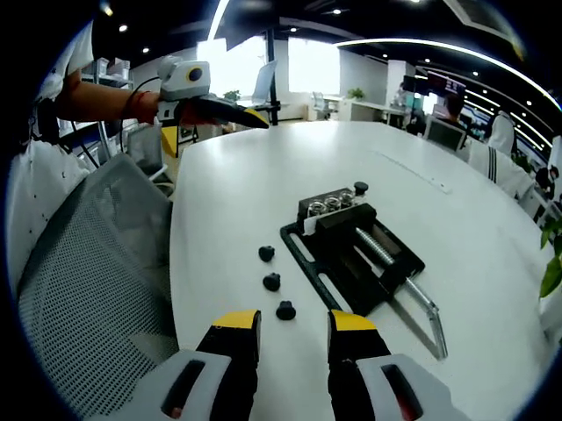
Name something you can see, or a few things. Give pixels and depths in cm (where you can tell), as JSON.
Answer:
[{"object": "mesh chair", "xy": [97, 289]}, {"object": "black stopper", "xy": [361, 188], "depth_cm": 21.7}, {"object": "dark vise", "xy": [355, 249], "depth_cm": 19.7}]

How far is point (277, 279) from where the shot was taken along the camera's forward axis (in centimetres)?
18.3

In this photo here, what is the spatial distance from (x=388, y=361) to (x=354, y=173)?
1.314 feet

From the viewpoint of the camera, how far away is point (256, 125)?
0.260 metres

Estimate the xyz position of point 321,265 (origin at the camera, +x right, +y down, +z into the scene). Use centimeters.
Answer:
(3.6, 4.7, 20.3)

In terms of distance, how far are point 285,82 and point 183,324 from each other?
5.221m

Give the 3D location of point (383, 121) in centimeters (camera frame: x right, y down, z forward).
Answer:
(219.9, -239.2, 349.9)

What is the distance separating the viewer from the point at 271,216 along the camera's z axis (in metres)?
0.280

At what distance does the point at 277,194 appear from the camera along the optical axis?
1.072ft

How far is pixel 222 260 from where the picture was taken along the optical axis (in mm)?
217

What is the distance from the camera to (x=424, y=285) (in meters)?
0.177

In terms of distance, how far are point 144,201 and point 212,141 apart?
1.590 feet

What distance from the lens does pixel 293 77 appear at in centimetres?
376.2

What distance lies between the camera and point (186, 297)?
0.175 metres

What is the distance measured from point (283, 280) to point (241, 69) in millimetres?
4793

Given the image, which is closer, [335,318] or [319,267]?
[335,318]

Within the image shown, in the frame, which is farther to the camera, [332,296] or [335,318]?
[332,296]

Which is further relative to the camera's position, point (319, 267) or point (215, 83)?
point (215, 83)
